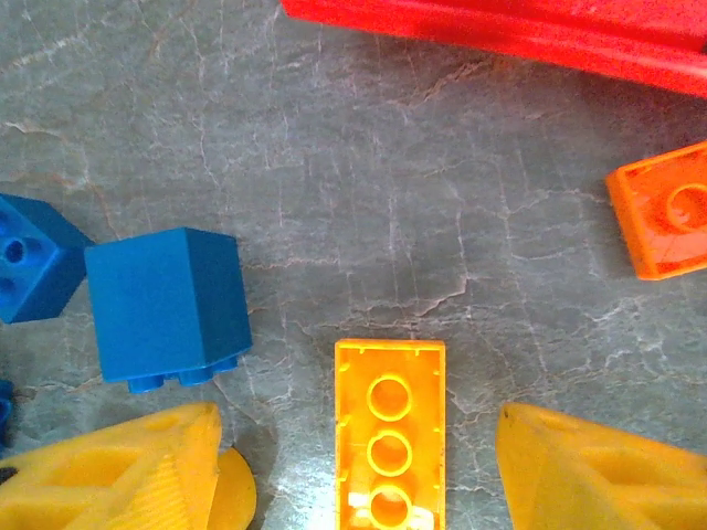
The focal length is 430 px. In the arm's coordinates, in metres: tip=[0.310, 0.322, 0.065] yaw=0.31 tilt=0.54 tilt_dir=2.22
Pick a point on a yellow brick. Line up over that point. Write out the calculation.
Yellow brick: pixel (389, 431)
Going straight down, the gripper lands at: (382, 387)
Offset right in the picture ≈ 0.003 m
Offset up in the picture ≈ -0.011 m
Picture right, in the arm's axes = (cos(yaw), sin(yaw)) = (cos(0.31), sin(0.31)) = (0.952, 0.305)
Picture up, in the arm's axes = (-sin(yaw), cos(yaw)) = (-0.305, 0.952)
Move = offset right · picture right + offset up · picture up = 0.003 · (0.952, 0.305) + (-0.011) · (-0.305, 0.952) = (0.006, -0.010) m
Target = tip + move = (0.310, 0.322) + (0.006, -0.010) = (0.316, 0.312) m
Distance to move = √(0.006² + (-0.010)²) = 0.012 m
Lined up before moving (within 0.02 m)? 0.012 < 0.02, so yes
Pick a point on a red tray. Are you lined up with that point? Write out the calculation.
Red tray: pixel (498, 33)
Going straight down, the gripper lands at: (382, 387)
Offset right in the picture ≈ 0.033 m
Offset up in the picture ≈ 0.091 m
Picture right, in the arm's axes = (cos(yaw), sin(yaw)) = (cos(0.31), sin(0.31)) = (0.952, 0.305)
Picture up, in the arm's axes = (-sin(yaw), cos(yaw)) = (-0.305, 0.952)
Move = offset right · picture right + offset up · picture up = 0.033 · (0.952, 0.305) + 0.091 · (-0.305, 0.952) = (0.004, 0.097) m
Target = tip + move = (0.310, 0.322) + (0.004, 0.097) = (0.314, 0.419) m
Distance to move = √(0.004² + 0.097²) = 0.097 m
Lined up (within 0.02 m)? 0.097 ≥ 0.02, so no
